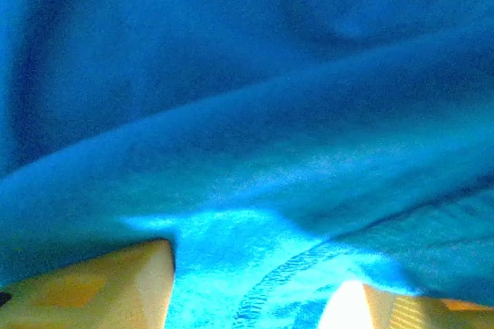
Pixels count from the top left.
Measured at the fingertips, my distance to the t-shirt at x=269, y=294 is 9 mm.
